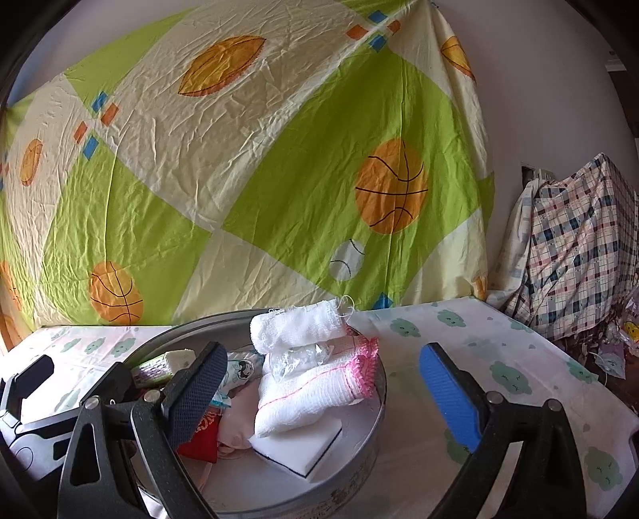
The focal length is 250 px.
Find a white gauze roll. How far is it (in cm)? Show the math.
Location: (280, 330)
Edge pixels: (292, 307), (301, 345)
Span in the image = sqrt((301 - 292)^2 + (345 - 307)^2) = 39 px
Real span ≈ 3.3 cm
Distance = focal length * real span / span in the image = 250 * 3.3 / 39 = 21.2 cm
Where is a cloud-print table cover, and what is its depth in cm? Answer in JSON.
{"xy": [507, 357], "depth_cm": 25.0}
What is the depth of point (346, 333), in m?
0.198
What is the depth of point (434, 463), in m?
0.145
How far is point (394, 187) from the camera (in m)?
0.380
